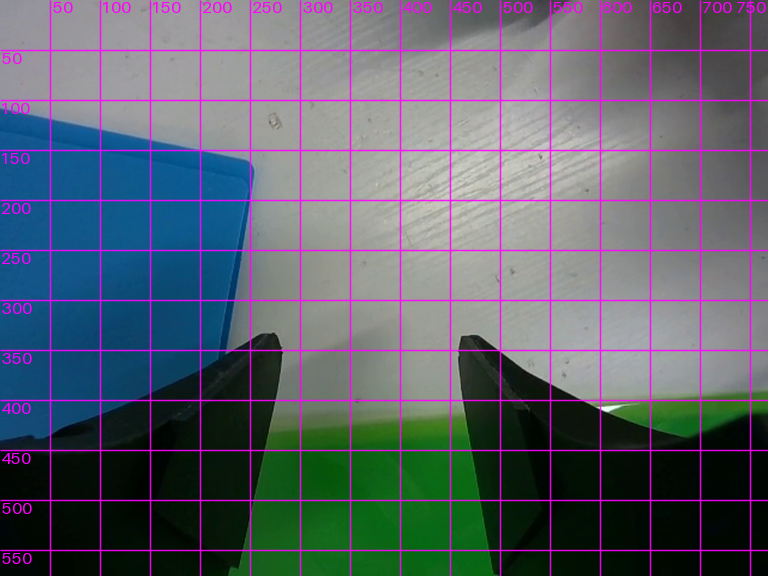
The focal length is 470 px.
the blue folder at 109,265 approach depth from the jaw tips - 5.0 cm.
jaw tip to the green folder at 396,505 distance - 10.7 cm.
